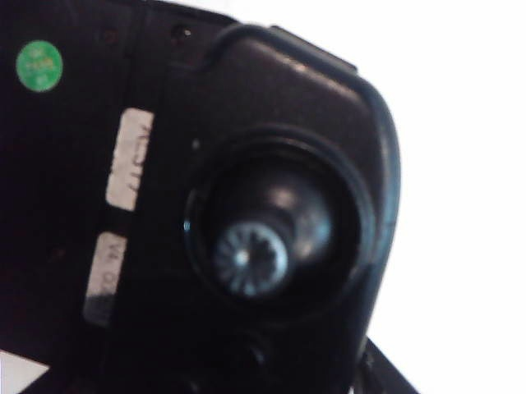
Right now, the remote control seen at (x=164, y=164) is 5cm from the gripper tips.
